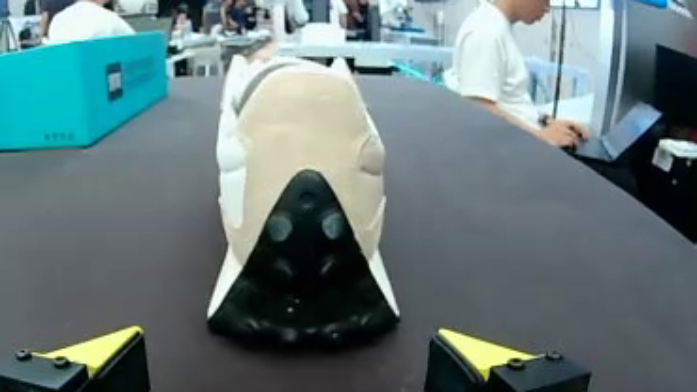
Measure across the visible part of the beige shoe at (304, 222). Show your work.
Physical size ≈ 11.8 cm
Endpoints: (302, 341), (308, 62)
Size in the image = sqrt((308 - 302)^2 + (341 - 62)^2) = 279 px
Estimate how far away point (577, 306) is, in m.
0.18
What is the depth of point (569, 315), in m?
0.18
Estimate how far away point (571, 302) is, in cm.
18.9
